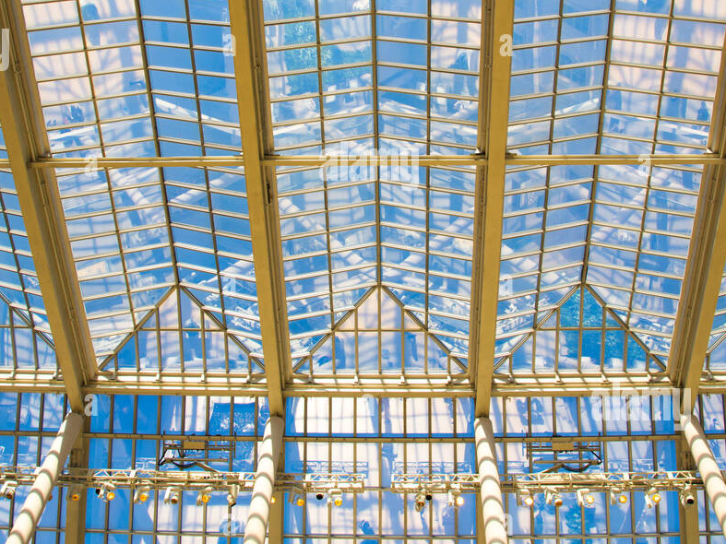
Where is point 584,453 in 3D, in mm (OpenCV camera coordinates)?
(7071, 5758, 27655)

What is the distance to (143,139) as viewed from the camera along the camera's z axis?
893 inches

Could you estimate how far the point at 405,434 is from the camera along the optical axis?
28081mm

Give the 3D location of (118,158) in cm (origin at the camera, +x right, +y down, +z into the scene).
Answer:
(-631, -295, 2190)

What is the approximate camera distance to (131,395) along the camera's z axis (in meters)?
27.8

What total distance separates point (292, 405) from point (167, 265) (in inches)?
240

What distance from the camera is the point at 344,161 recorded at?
2252 cm

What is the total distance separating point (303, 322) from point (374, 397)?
11.7 feet

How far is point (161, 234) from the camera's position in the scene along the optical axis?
25107 mm

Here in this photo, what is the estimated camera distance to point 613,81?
70.4 feet

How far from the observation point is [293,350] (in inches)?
1067

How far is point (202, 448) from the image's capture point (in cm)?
2794

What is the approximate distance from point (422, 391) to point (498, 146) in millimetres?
9271

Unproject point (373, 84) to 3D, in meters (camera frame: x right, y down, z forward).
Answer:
(0.26, -4.88, 21.89)

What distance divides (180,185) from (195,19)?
509 centimetres

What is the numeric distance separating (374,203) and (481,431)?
767cm

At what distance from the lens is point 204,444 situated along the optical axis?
28.0 metres

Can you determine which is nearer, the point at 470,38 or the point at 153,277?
the point at 470,38

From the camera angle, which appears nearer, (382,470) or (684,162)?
(684,162)

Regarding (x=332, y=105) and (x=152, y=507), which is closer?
(x=332, y=105)

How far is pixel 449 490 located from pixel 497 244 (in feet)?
26.5
